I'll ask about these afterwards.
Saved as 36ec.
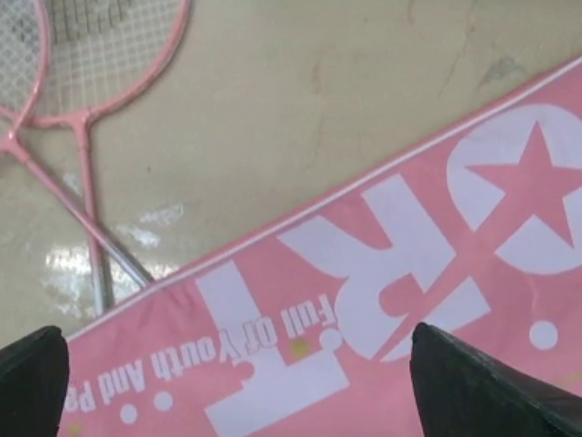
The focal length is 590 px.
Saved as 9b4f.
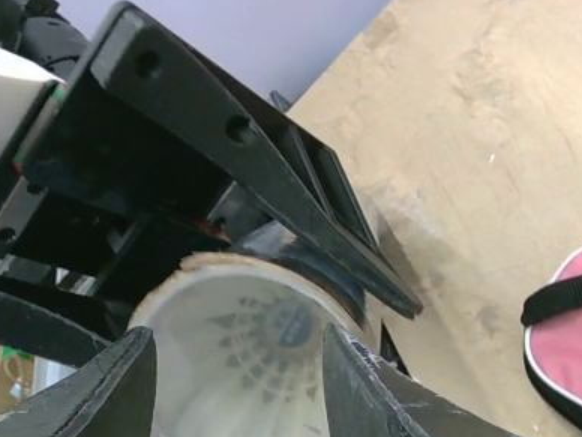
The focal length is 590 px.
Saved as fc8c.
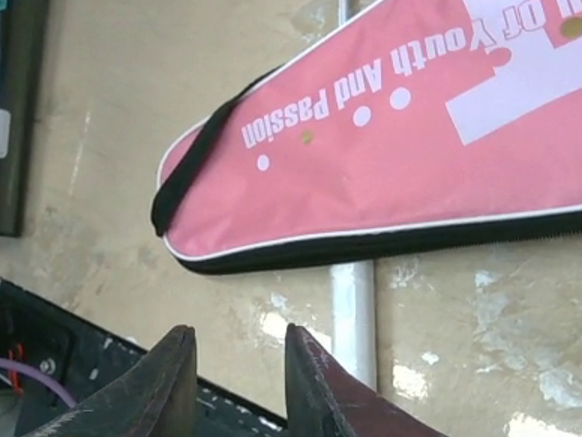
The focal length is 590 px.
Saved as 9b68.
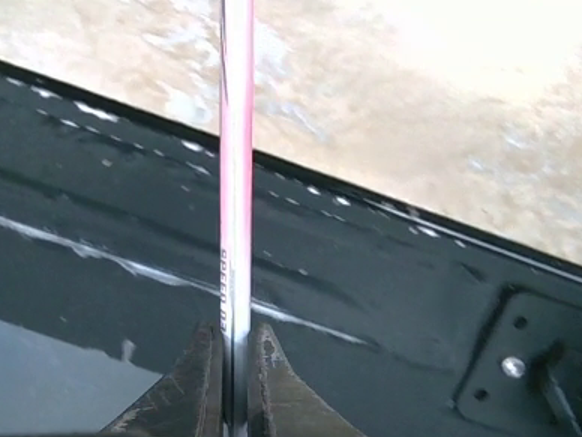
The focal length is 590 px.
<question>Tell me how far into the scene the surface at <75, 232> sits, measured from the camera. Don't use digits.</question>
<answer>Twenty-six centimetres.</answer>
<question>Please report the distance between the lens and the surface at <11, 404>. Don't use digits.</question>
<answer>Twenty-eight centimetres.</answer>
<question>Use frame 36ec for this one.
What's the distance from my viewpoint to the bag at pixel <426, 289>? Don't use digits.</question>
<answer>Thirty-four centimetres.</answer>
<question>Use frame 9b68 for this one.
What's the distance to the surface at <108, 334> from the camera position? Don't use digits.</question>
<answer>Twenty-seven centimetres.</answer>
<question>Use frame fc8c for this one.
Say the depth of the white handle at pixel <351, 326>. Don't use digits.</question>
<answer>Thirty-five centimetres.</answer>
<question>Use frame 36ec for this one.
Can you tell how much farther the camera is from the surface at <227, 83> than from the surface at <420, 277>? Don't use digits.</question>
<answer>Eight centimetres.</answer>
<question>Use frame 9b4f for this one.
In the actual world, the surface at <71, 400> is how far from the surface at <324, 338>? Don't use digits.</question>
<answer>Seven centimetres.</answer>
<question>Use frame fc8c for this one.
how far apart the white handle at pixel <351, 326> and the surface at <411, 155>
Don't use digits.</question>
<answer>Ten centimetres.</answer>
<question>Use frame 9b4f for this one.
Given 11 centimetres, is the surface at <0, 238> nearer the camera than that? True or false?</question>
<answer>False.</answer>
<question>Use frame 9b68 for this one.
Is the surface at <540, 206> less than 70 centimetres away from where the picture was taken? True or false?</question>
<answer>True.</answer>
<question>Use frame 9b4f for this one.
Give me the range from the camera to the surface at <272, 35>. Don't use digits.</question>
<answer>Seventy-two centimetres.</answer>
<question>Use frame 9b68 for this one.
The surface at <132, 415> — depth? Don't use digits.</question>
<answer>Nine centimetres.</answer>
